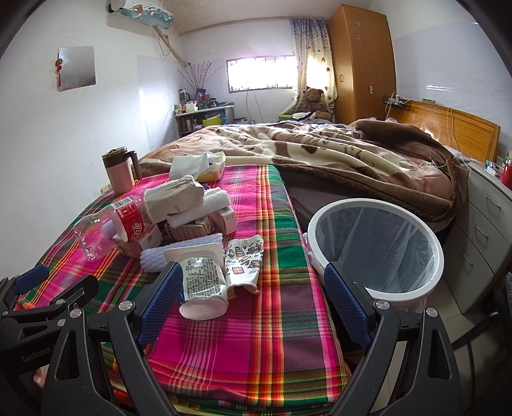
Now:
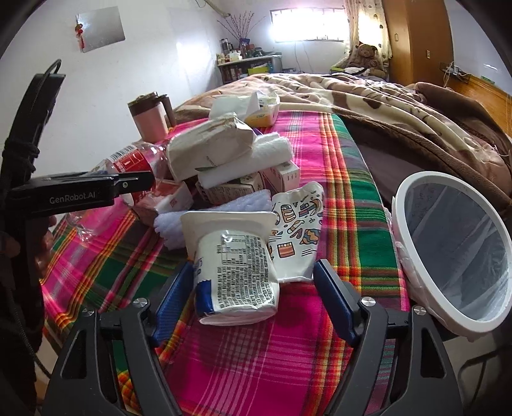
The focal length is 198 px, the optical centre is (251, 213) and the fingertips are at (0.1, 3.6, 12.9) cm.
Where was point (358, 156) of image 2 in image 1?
[284, 198]
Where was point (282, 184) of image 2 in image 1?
[223, 223]
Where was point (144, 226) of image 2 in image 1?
[127, 257]
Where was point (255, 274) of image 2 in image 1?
[209, 280]
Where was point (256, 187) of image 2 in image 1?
[206, 226]
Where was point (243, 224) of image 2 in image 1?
[202, 252]
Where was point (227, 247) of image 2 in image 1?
[191, 266]
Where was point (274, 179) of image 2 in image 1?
[218, 219]
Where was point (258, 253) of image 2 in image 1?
[211, 268]
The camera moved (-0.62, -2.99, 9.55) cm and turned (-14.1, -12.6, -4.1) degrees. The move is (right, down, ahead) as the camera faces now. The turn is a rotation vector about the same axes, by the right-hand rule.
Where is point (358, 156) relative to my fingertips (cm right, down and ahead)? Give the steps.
In image 1: (284, 198)
Lens distortion: too large to triangulate
Depth ~ 25.7 cm
Right of the camera ~ 16.1 cm
Down from the camera ~ -8.5 cm
From the fingertips = (right, down, depth) - fingertips = (16.1, -8.5, 25.7) - (0.1, 3.6, 12.9) = (16.0, -12.1, 12.8) cm
Would closing now pinch that exact spot? no
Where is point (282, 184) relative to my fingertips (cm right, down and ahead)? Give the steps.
In image 1: (223, 223)
Lens distortion: small
Corrected for the turn = (223, 223) rotated by (14.1, 12.6, 4.1) degrees = (268, 173)
Disparity in x = 268 - 282 = -14 px
Pixels from centre = 268 - 251 = 17 px
Depth = (focal length * move right - pixels from centre * move ahead) / disparity = (198 * (-0.62) - 17 * 9.55) / (-14) = (-122.76 - 162.35) / (-14) = -285.11 / (-14) = 20.4 cm
Right of the camera = (x - centre x) * depth / focal length = (282 - 251) * 20.4 / 198 = 3.2 cm
Down from the camera = (y - centre y) * depth / focal length = (184 - 213) * 20.4 / 198 = -3.0 cm
From the fingertips = (right, down, depth) - fingertips = (3.2, -3.0, 20.4) - (0.1, 3.6, 12.9) = (3.1, -6.6, 7.5) cm
Would closing now pinch that exact spot? no
